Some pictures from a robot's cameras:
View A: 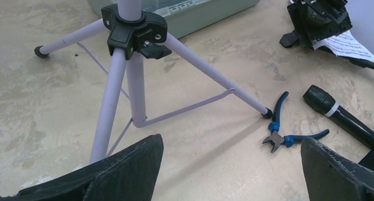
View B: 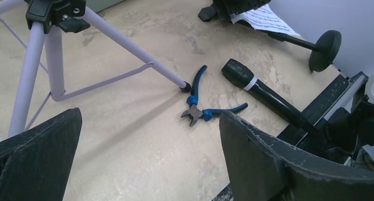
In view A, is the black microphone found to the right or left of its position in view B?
Right
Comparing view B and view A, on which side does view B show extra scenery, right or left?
Right
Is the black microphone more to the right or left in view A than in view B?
Right
